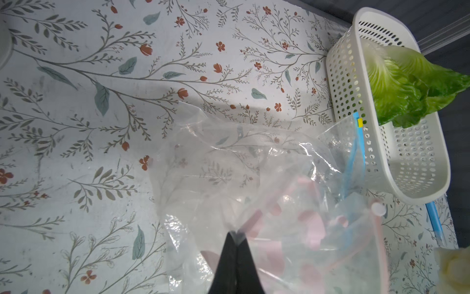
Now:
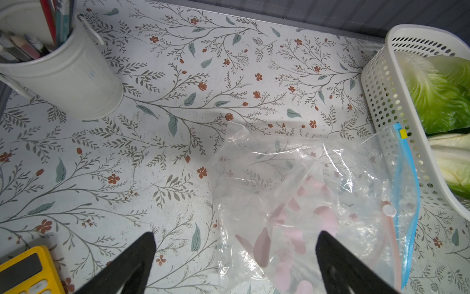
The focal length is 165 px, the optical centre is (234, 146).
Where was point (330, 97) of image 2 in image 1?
[296, 79]
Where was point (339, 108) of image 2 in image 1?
[304, 91]
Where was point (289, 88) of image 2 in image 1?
[255, 64]
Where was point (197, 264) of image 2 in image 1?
[141, 273]
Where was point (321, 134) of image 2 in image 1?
[286, 118]
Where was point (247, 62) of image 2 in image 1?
[207, 26]
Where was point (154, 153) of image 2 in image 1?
[73, 139]
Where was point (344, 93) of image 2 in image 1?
[310, 75]
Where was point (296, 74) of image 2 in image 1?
[263, 49]
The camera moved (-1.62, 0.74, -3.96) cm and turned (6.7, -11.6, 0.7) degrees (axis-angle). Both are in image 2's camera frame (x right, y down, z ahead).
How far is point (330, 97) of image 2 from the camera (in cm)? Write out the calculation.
Match in image 1: (296, 79)
Lens distortion: small
Corrected for the turn = (296, 79) rotated by (-6.7, 11.6, -0.7) degrees = (333, 94)
Parallax in x = 333 - 330 = 3 px, too small to triangulate
Depth by eye ~ 35.9 cm
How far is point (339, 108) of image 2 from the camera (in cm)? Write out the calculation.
Match in image 1: (304, 91)
Lens distortion: small
Corrected for the turn = (304, 91) rotated by (-6.7, 11.6, -0.7) degrees = (344, 106)
Parallax in x = 344 - 339 = 5 px, too small to triangulate
Depth by eye ~ 35.5 cm
